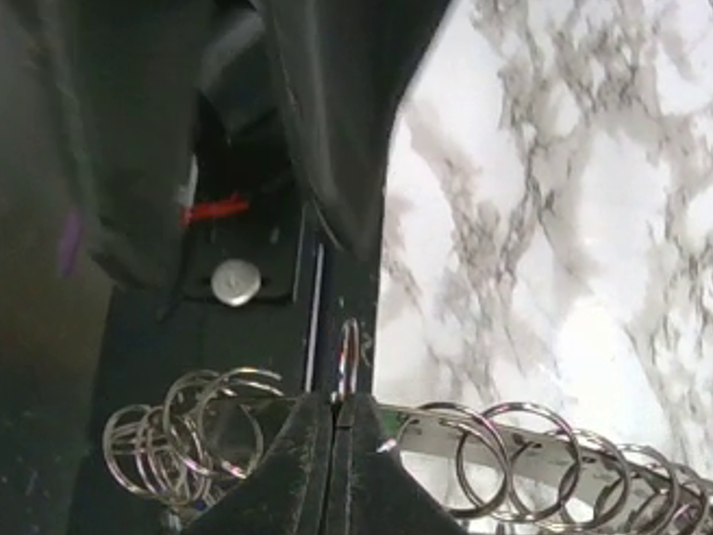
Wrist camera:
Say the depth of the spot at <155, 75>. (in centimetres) around 14 centimetres
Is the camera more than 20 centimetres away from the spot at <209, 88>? yes
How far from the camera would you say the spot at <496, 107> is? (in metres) around 0.56 metres
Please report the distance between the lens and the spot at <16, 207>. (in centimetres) around 57 centimetres
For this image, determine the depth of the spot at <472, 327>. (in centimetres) around 49 centimetres
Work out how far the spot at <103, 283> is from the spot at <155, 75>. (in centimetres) around 41 centimetres
